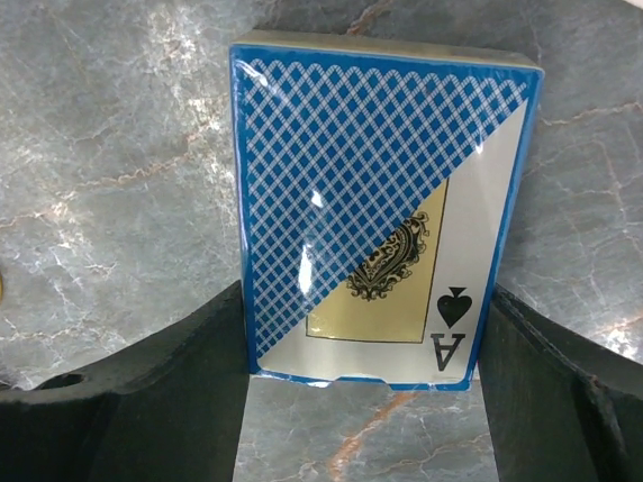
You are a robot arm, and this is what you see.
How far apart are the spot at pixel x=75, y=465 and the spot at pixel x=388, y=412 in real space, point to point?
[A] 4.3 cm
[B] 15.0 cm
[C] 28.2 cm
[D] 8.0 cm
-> [B]
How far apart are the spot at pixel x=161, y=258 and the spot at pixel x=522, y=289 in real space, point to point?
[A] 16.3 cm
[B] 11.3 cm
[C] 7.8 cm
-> [B]
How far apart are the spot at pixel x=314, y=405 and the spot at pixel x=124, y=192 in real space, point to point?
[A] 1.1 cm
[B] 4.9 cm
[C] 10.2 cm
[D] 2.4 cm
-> [C]
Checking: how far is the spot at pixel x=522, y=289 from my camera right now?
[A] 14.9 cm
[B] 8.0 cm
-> [A]
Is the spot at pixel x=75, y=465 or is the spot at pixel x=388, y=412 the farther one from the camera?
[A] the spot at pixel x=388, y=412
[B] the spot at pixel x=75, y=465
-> [A]
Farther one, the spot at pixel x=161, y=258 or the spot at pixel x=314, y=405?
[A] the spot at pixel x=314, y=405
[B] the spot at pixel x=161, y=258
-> [A]
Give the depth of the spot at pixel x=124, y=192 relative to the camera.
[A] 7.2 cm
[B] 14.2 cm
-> [B]
